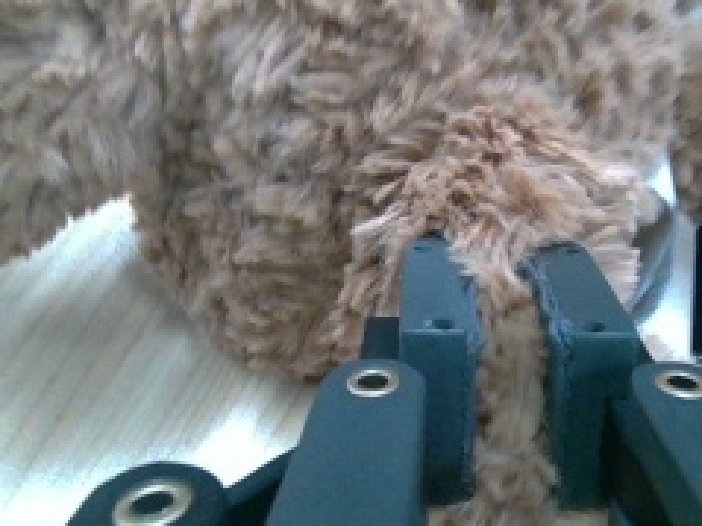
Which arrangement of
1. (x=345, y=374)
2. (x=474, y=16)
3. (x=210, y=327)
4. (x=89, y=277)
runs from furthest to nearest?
(x=89, y=277) → (x=210, y=327) → (x=474, y=16) → (x=345, y=374)

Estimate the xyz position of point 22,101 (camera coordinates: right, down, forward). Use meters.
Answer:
(-0.054, -0.027, 0.118)

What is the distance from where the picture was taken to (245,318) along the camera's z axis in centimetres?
14.8

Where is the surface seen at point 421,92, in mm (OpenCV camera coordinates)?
(12, -29, 110)

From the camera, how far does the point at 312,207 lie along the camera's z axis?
12.4 centimetres

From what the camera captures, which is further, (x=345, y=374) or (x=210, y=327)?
(x=210, y=327)

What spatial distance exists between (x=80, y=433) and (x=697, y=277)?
19.3 centimetres

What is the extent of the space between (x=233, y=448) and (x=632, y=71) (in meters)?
0.123

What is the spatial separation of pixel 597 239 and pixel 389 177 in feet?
0.123

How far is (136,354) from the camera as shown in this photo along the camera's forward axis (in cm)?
17.3

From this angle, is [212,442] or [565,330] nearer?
[565,330]

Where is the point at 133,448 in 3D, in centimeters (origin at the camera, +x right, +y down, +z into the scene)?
(-5.1, 4.4, 15.8)

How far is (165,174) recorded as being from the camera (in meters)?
0.137

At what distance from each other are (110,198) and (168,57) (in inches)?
1.12

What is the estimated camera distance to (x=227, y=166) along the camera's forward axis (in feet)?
0.420

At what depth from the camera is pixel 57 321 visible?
177 millimetres

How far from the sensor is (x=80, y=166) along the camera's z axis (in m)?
0.112

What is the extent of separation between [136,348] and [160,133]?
7.0 cm

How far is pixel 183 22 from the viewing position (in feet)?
0.367

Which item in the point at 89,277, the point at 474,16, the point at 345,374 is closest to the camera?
the point at 345,374

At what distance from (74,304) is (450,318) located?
129mm

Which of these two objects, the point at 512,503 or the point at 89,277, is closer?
the point at 512,503

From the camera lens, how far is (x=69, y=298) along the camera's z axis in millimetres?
182
